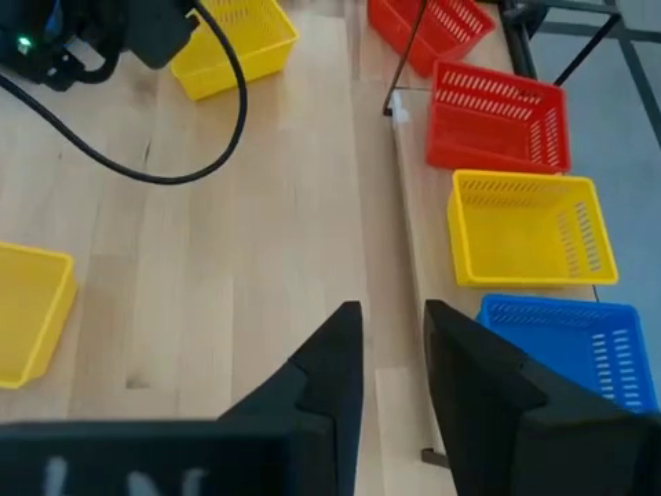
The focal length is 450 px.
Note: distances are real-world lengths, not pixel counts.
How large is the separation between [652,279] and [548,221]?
1.41 meters

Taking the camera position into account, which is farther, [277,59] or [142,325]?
[277,59]

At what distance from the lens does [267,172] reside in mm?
520

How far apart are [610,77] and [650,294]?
97.6 centimetres

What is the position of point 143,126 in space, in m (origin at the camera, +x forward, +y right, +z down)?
(0.521, -0.216, -0.141)

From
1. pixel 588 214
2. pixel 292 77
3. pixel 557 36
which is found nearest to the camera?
pixel 588 214

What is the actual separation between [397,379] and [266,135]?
1.040ft

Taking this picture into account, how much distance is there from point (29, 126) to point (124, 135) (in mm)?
101

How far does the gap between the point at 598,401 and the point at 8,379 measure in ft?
1.46

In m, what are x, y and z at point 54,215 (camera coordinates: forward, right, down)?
(0.470, -0.287, -0.034)

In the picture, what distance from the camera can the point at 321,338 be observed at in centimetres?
8.1

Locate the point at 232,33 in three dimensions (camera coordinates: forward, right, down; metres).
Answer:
(0.572, -0.126, -0.275)

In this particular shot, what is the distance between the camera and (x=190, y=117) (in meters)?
0.53

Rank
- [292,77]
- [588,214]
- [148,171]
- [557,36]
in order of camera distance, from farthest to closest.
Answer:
1. [557,36]
2. [292,77]
3. [148,171]
4. [588,214]

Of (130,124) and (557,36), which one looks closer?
(130,124)

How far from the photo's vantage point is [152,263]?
46.5 centimetres

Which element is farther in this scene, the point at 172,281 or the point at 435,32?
the point at 435,32

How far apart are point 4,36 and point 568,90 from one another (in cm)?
202.0

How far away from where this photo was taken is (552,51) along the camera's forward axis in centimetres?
188.9

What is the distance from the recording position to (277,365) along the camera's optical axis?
1.462 feet

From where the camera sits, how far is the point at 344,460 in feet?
0.23

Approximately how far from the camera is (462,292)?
0.45 meters

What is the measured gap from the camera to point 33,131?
1.646ft
